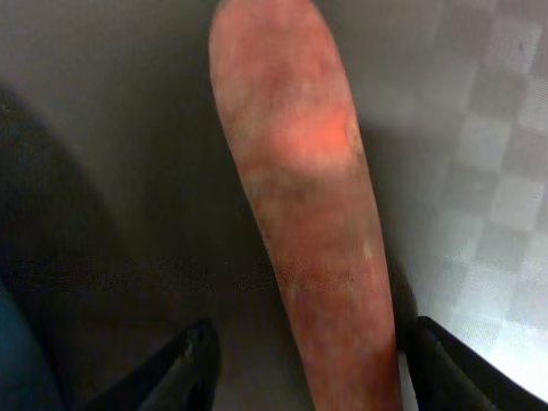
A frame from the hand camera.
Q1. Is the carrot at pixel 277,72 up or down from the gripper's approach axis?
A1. up

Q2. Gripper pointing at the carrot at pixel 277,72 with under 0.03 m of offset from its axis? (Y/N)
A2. N

